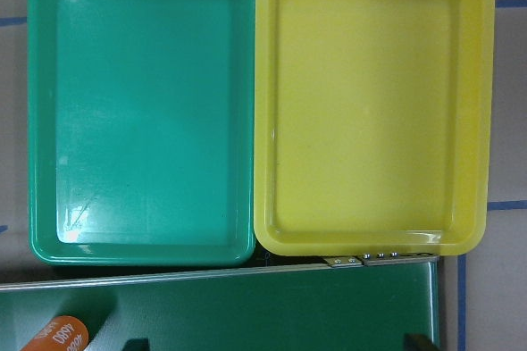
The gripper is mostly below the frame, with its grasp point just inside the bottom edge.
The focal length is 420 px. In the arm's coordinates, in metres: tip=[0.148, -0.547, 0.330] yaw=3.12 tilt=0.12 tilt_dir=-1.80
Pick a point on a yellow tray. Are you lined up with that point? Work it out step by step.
Yellow tray: at (372, 70)
Spot straight below the gripper: (248, 248)
Offset right in the image: about 0.150 m
Offset up in the image: about 0.203 m
Image right, in the arm's axes = (cos(yaw), sin(yaw)) = (cos(3.12), sin(3.12)) = (-1.000, 0.022)
Image up, in the arm's axes = (-sin(yaw), cos(yaw)) = (-0.022, -1.000)
Move = offset right * image right + offset up * image up = 0.150 * (-1.000, 0.022) + 0.203 * (-0.022, -1.000) = (-0.154, -0.200) m
Goal = tip + move = (0.148, -0.547) + (-0.154, -0.200) = (-0.006, -0.747) m
Length of the move = sqrt((-0.154)^2 + (-0.200)^2) = 0.252 m
Lined up (within 0.02 m)? 0.252 >= 0.02, so no
